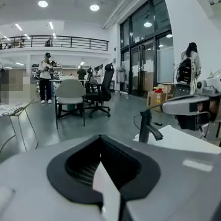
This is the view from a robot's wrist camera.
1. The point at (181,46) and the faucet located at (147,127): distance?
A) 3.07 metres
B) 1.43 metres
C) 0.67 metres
A
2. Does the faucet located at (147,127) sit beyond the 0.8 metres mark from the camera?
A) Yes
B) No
B
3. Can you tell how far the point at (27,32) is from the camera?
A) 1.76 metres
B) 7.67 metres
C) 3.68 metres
C
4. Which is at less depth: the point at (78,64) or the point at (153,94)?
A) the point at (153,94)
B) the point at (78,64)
A
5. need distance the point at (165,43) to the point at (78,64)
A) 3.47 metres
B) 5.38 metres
B
